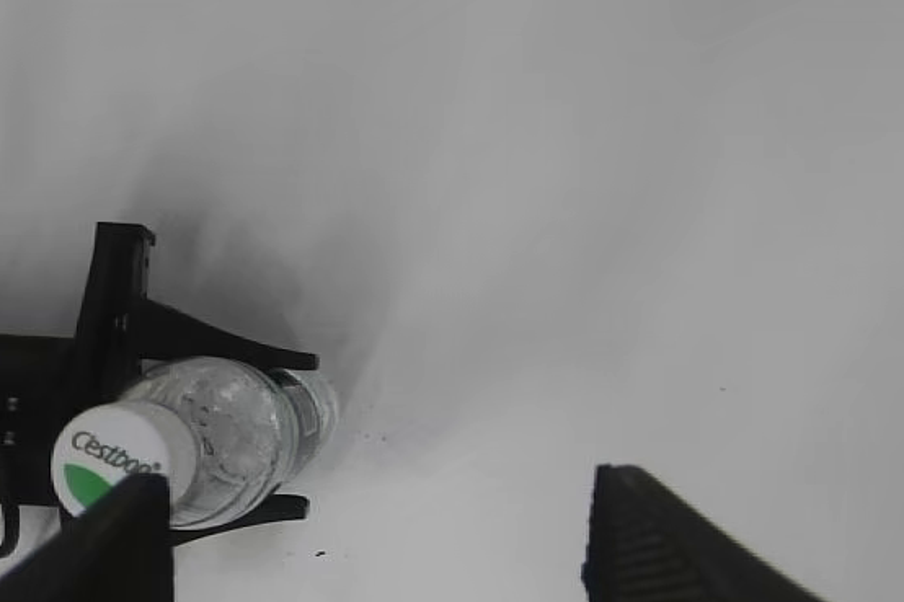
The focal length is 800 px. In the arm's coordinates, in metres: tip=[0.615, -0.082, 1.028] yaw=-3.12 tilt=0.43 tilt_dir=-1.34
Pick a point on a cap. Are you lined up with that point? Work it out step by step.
Cap: pixel (113, 441)
Where the gripper would land: (425, 414)
Error right in the picture ≈ -0.074 m
Error up in the picture ≈ 0.006 m (as if seen from straight overhead; perspective puts the point's pixel below the landing spot)
Picture right, in the arm's axes = (cos(yaw), sin(yaw)) = (cos(-3.12), sin(-3.12)) = (-1.000, -0.022)
Picture up, in the arm's axes = (-sin(yaw), cos(yaw)) = (0.022, -1.000)
Move = error right × picture right + error up × picture up = -0.074 × (-1.000, -0.022) + 0.006 × (0.022, -1.000) = (0.074, -0.004) m
Goal = tip + move = (0.615, -0.082) + (0.074, -0.004) = (0.689, -0.086) m
Length of the move = √(0.074² + (-0.004)²) = 0.074 m
Lined up (within 0.02 m)? 0.074 ≥ 0.02, so no
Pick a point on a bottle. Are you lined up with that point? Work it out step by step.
Bottle: pixel (229, 431)
Where the gripper would land: (425, 414)
Error right in the picture ≈ -0.060 m
Error up in the picture ≈ 0.002 m
Picture right, in the arm's axes = (cos(yaw), sin(yaw)) = (cos(-3.12), sin(-3.12)) = (-1.000, -0.022)
Picture up, in the arm's axes = (-sin(yaw), cos(yaw)) = (0.022, -1.000)
Move = error right × picture right + error up × picture up = -0.060 × (-1.000, -0.022) + 0.002 × (0.022, -1.000) = (0.060, -0.001) m
Goal = tip + move = (0.615, -0.082) + (0.060, -0.001) = (0.675, -0.083) m
Length of the move = √(0.060² + (-0.001)²) = 0.060 m
Lined up (within 0.02 m)? 0.060 ≥ 0.02, so no
